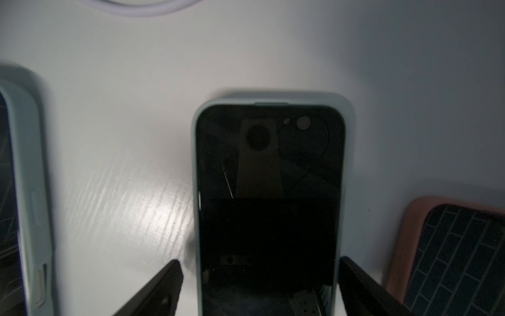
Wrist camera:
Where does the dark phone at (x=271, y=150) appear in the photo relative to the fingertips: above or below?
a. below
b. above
b. above
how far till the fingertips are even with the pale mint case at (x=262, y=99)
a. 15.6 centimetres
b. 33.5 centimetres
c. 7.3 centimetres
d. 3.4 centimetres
d. 3.4 centimetres
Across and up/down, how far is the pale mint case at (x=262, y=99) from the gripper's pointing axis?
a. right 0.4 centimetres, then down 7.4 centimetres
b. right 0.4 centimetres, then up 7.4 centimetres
b. right 0.4 centimetres, then up 7.4 centimetres
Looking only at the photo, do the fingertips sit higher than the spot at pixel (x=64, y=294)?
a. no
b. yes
b. yes
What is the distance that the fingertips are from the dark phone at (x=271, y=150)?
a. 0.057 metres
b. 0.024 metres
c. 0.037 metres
a. 0.057 metres
